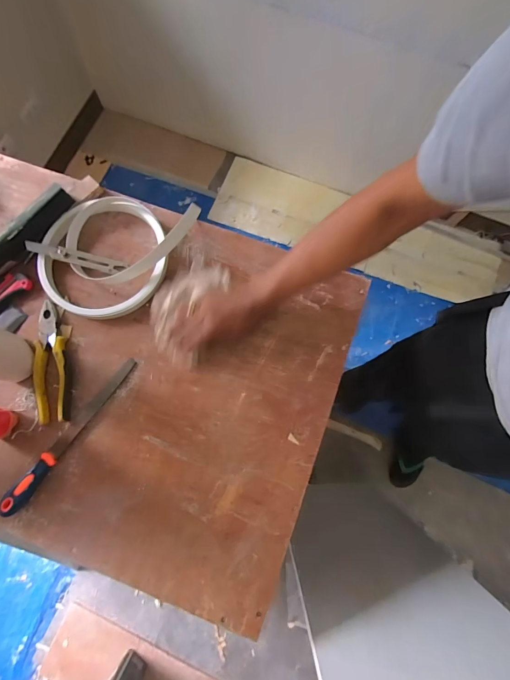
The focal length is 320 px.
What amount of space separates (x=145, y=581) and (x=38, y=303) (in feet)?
1.629

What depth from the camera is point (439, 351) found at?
0.553m

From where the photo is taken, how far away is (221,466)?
0.514m

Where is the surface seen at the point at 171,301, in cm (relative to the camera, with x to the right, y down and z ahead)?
(-14.7, -6.8, 55.9)

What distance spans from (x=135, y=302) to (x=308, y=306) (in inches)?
12.03

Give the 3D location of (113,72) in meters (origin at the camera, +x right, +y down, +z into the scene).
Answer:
(-0.594, -1.119, 1.346)

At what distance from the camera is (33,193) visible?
628 millimetres

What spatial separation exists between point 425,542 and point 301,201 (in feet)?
4.754

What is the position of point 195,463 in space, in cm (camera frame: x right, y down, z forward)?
(-9.7, 20.0, 51.5)

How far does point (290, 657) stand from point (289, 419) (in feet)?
3.578

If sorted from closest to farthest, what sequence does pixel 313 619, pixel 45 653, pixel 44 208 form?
pixel 44 208 → pixel 313 619 → pixel 45 653

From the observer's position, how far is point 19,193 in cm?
63.3

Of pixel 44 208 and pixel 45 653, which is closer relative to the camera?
pixel 44 208

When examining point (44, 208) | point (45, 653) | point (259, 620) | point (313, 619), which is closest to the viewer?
point (259, 620)

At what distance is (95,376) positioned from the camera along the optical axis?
550mm

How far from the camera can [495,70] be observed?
20.0 centimetres

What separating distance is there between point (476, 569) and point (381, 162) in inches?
66.35

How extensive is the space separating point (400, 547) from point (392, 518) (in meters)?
0.088

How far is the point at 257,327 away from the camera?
1.849 feet

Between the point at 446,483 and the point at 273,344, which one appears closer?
the point at 273,344

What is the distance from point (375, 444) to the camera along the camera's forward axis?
4.126 ft

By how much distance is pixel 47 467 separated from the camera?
0.501 metres

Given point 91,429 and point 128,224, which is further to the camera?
point 128,224
